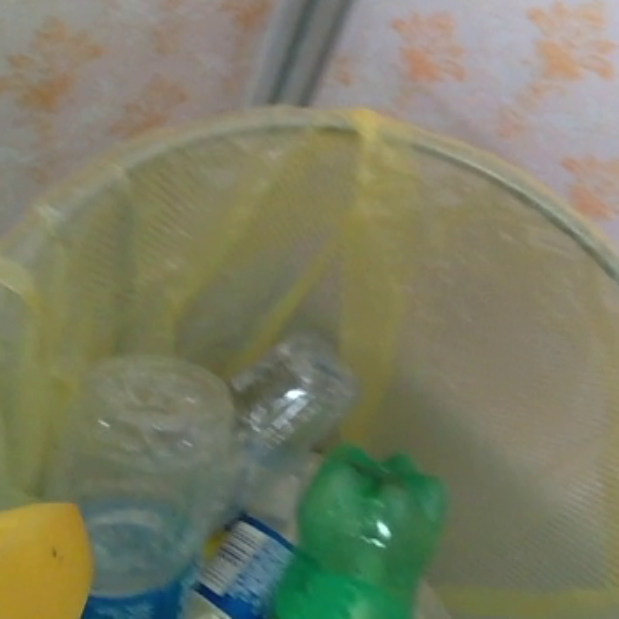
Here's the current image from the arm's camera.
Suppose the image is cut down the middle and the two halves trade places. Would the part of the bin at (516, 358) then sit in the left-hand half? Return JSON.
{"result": "yes"}
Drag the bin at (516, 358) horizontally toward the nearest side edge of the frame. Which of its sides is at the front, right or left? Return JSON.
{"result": "right"}
